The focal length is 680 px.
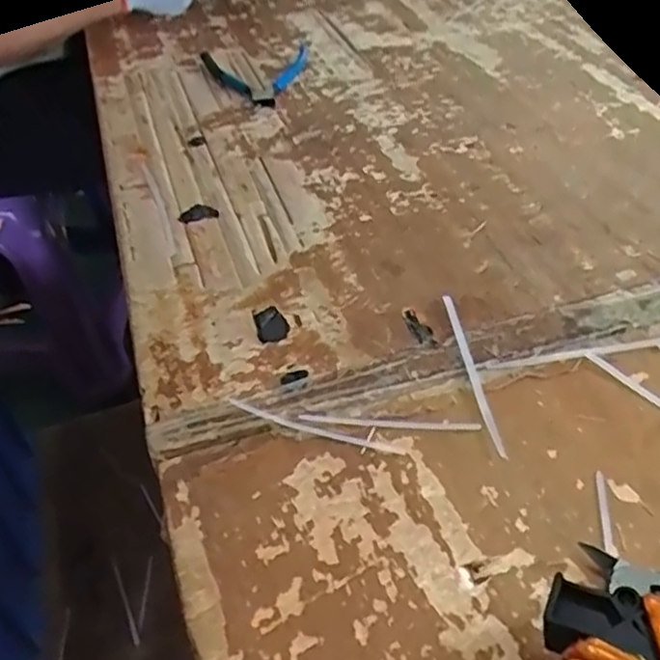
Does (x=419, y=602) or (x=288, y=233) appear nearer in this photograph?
(x=419, y=602)

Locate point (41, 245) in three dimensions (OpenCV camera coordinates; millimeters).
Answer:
(-504, -148, 1191)

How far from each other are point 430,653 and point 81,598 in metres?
0.78

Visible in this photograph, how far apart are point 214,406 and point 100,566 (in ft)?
2.16

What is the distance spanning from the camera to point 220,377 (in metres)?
0.46

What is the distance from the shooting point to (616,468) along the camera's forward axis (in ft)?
1.31

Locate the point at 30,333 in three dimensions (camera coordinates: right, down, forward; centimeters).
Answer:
(-57.9, 0.7, 131.6)

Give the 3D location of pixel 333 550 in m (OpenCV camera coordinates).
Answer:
(0.002, 0.120, 0.371)

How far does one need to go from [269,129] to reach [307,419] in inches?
15.04

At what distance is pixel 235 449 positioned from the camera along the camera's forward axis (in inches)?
16.48

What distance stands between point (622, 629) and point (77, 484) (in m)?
0.93

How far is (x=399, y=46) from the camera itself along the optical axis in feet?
2.76

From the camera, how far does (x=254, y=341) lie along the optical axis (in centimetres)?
48.0

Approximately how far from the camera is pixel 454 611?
34.5 centimetres

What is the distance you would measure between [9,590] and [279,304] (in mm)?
714

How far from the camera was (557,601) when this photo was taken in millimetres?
311

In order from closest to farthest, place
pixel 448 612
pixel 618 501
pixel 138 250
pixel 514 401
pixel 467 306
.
1. pixel 448 612
2. pixel 618 501
3. pixel 514 401
4. pixel 467 306
5. pixel 138 250

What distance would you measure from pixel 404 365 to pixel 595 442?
127mm

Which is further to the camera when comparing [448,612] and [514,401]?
[514,401]

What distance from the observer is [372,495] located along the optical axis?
39.3 centimetres

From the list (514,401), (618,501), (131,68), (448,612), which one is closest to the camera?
(448,612)

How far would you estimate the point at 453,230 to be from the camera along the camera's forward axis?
0.56m

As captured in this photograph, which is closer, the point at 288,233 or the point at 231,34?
the point at 288,233
